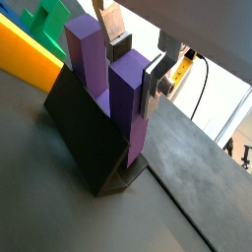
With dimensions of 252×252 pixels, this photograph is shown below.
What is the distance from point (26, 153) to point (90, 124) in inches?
2.37

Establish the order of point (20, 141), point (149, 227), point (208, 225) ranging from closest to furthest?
point (20, 141) → point (149, 227) → point (208, 225)

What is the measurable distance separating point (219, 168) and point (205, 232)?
0.137 m

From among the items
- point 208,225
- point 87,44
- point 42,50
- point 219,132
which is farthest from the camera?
point 219,132

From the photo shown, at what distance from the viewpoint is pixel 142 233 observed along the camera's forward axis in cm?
15.5

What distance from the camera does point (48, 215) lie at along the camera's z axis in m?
0.094

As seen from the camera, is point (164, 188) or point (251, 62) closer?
point (251, 62)

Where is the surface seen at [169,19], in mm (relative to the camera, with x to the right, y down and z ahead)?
(22, -38, 71)

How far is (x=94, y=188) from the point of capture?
14.3 cm

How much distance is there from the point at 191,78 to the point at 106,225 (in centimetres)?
56.1

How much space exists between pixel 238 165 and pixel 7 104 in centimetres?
47.6

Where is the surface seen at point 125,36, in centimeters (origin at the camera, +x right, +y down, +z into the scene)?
(0.2, -5.6, 12.7)

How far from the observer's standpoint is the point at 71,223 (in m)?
0.101

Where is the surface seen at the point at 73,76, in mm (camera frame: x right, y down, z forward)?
(-58, -44, 178)

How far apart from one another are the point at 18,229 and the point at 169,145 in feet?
1.200

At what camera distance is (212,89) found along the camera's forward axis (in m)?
0.539

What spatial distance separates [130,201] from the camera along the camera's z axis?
0.609 ft

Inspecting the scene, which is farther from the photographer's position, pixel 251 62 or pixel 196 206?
pixel 196 206

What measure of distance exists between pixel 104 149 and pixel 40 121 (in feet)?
0.248

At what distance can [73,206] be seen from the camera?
0.114 meters

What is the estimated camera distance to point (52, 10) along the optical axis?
29.8cm

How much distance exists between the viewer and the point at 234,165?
0.385m

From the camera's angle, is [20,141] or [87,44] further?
[87,44]
